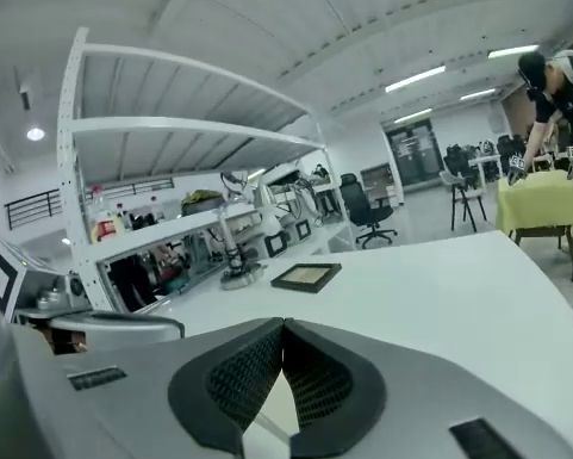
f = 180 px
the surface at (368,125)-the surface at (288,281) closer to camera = surface at (288,281)
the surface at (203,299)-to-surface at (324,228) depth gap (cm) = 122
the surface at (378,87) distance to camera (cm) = 295
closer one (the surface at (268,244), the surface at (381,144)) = surface at (268,244)
